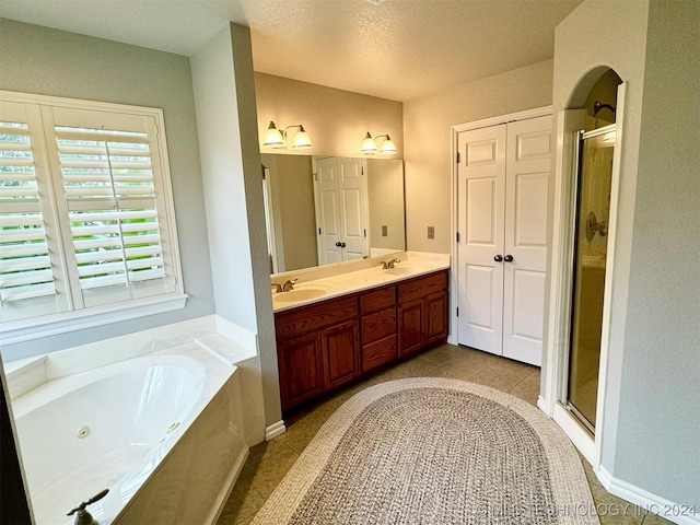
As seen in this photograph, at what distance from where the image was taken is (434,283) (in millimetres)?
3516

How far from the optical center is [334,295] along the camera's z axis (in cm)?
267

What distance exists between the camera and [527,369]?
318cm

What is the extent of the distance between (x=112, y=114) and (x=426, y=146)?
263 cm

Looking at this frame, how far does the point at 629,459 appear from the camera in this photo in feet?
5.82

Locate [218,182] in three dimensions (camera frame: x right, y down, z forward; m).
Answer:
(-0.84, -0.51, 2.34)

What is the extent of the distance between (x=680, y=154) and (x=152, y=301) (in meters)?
2.87

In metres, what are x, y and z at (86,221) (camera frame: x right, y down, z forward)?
(-1.52, -0.24, 2.12)

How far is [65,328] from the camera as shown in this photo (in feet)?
6.91

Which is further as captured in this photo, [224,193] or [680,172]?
[224,193]

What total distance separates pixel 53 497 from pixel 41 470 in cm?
14

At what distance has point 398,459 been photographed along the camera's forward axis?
2.11 m

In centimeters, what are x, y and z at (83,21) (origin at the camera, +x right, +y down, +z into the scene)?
(-139, -126, 191)

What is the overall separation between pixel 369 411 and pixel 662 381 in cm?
167

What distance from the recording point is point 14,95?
188 cm

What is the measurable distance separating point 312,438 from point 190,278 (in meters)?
1.34

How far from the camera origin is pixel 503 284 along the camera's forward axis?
10.7 ft

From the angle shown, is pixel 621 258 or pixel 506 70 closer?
pixel 621 258

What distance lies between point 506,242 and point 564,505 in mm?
1996

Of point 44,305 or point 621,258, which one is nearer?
point 621,258

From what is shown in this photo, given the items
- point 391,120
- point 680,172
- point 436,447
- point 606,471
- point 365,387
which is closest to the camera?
point 680,172

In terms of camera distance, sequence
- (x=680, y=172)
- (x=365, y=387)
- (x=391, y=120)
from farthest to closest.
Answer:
1. (x=391, y=120)
2. (x=365, y=387)
3. (x=680, y=172)

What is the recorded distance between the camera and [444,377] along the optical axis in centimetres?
307
